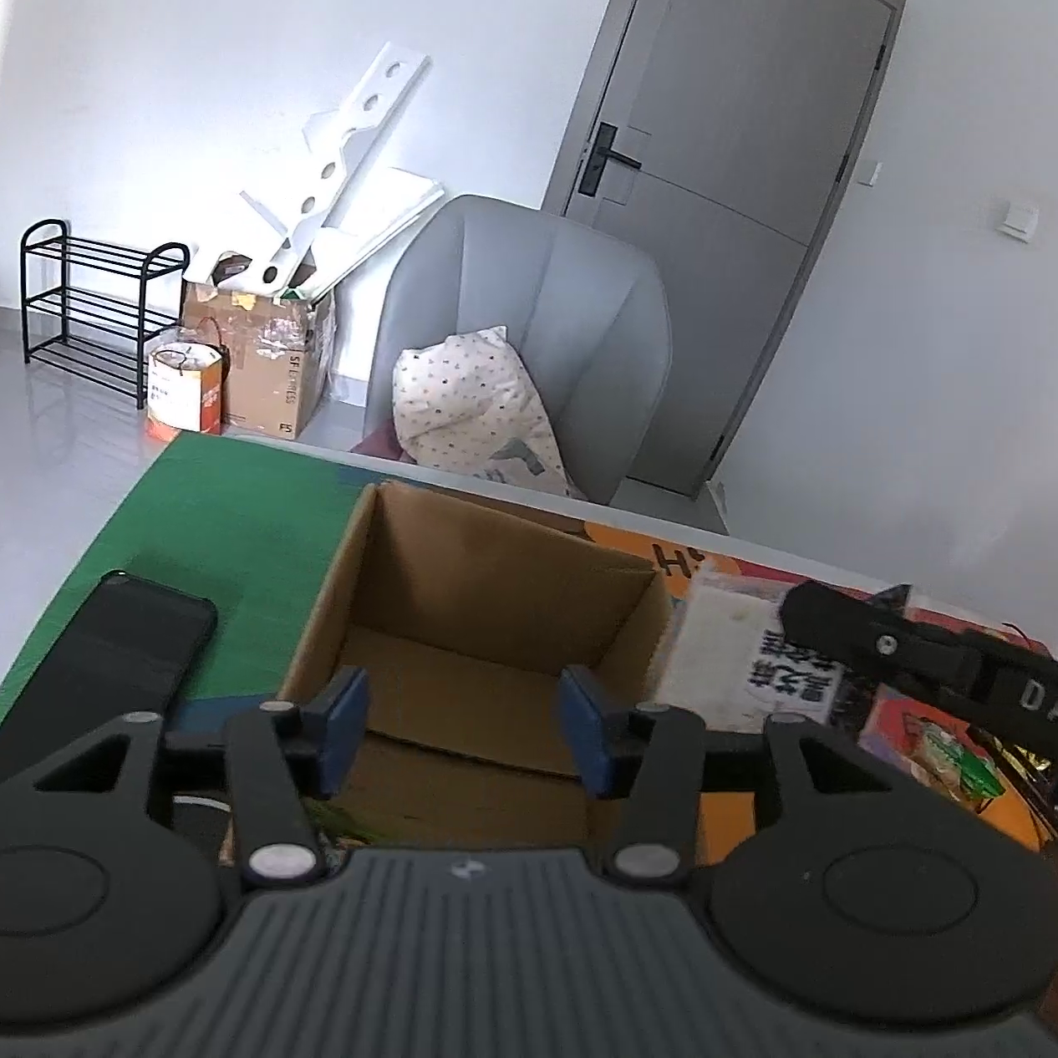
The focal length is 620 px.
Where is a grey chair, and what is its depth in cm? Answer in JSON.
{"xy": [531, 323], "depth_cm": 100.1}
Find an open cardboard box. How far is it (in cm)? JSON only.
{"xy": [497, 631], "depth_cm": 33.7}
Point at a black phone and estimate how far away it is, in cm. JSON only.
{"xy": [114, 664], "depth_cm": 27.8}
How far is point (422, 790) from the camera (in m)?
0.280
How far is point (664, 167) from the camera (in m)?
1.535
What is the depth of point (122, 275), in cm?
172.2
